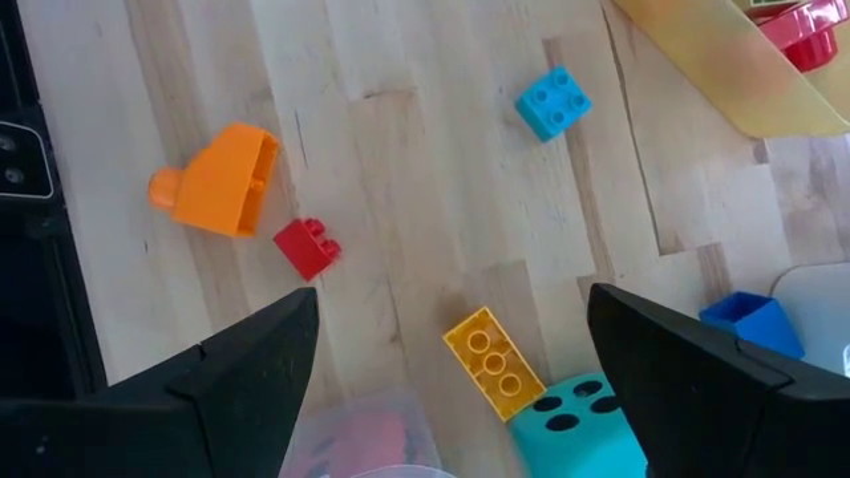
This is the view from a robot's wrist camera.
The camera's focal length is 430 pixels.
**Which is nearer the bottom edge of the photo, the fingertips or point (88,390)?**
point (88,390)

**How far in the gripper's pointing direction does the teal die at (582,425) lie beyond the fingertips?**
3.0 inches

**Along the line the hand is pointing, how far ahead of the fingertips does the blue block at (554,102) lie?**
7.0 inches

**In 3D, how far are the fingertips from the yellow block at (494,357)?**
6.5 inches

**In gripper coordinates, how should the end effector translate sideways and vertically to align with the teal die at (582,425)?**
2.8 inches to the right / 4.4 inches down

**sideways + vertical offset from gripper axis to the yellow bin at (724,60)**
6.5 inches to the right / 2.5 inches up

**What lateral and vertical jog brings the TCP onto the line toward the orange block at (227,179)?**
4.8 inches to the left / 0.0 inches up

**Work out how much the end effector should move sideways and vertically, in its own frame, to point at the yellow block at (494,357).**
1.3 inches to the right / 4.1 inches down

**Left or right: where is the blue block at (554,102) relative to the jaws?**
right

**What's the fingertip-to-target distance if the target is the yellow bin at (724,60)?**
9.8 inches

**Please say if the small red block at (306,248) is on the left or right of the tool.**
left

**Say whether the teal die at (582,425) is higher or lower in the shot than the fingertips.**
lower

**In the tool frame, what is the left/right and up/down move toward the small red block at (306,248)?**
3.0 inches to the left / 1.4 inches down

